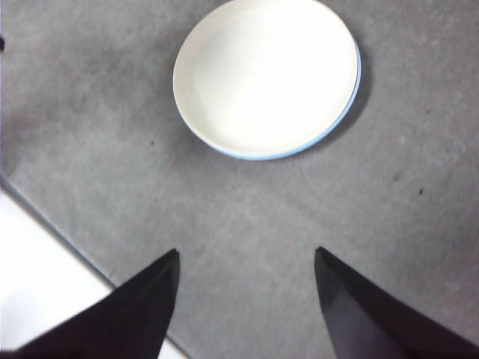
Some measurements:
<question>If you want to line up with the white plate @ [266, 75], is it a left or a right move?</question>
<answer>Hmm, right.</answer>
<question>how much further forward from the jaw tips to the white plate @ [266, 75]</question>
<answer>12.3 inches along the approach axis.</answer>
<question>how far up or down should you move the gripper, in its own frame, to line up on the white plate @ [266, 75]?</question>
<answer>A correction of 1.6 inches up.</answer>
